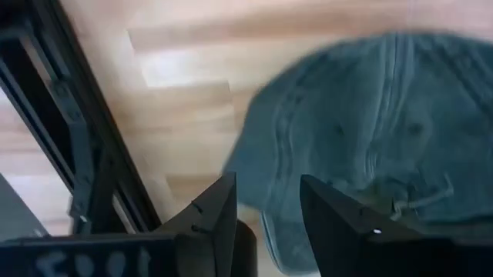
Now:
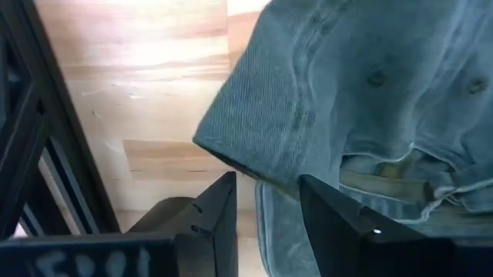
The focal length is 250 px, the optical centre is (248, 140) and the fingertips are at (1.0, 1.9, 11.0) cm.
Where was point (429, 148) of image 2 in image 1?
[391, 173]
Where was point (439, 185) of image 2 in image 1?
[398, 200]
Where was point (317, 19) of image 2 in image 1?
[291, 97]
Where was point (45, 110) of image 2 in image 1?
[113, 161]
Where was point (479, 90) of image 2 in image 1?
[417, 132]
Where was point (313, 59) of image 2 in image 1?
[292, 122]
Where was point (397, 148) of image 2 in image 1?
[359, 180]
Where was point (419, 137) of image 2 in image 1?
[380, 167]
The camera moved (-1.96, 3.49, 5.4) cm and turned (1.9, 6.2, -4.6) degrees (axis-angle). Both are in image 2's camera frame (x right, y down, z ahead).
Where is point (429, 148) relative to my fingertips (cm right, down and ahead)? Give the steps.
In image 1: (391, 173)
Lens distortion: small
Corrected for the turn = (391, 173) rotated by (-1.9, -6.2, 4.6) degrees = (355, 189)
Disparity in x = 355 − 429 = -74 px
Pixels from centre = 355 − 248 = 107 px
Depth = (focal length × move right − pixels from centre × move ahead) ÷ disparity = (250 × (-1.96) − 107 × 5.4) ÷ (-74) = (-490 − 577.8) ÷ (-74) = -1067.8 ÷ (-74) = 14.4 cm
Right of the camera = (x − centre x) × depth ÷ focal length = (429 − 248) × 14.4 ÷ 250 = 10.4 cm
Down from the camera = (y − centre y) × depth ÷ focal length = (148 − 140) × 14.4 ÷ 250 = 0.5 cm
From the fingertips = (right, down, depth) − fingertips = (10.4, 0.5, 14.4) − (1.0, 1.9, 11.0) = (9.4, -1.4, 3.4) cm
If I closed now, would that point be between the fingertips? no
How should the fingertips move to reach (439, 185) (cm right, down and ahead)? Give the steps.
In image 1: (398, 200)
Lens distortion: small
Corrected for the turn = (398, 200) rotated by (-1.9, -6.2, 4.6) degrees = (359, 216)
Disparity in x = 359 − 439 = -80 px
Pixels from centre = 359 − 248 = 111 px
Depth = (focal length × move right − pixels from centre × move ahead) ÷ disparity = (250 × (-1.96) − 111 × 5.4) ÷ (-80) = (-490 − 599.4) ÷ (-80) = -1089.4 ÷ (-80) = 13.6 cm
Right of the camera = (x − centre x) × depth ÷ focal length = (439 − 248) × 13.6 ÷ 250 = 10.4 cm
Down from the camera = (y − centre y) × depth ÷ focal length = (185 − 140) × 13.6 ÷ 250 = 2.4 cm
From the fingertips = (right, down, depth) − fingertips = (10.4, 2.4, 13.6) − (1.0, 1.9, 11.0) = (9.4, 0.5, 2.6) cm
If I closed now, would that point be between the fingertips? no
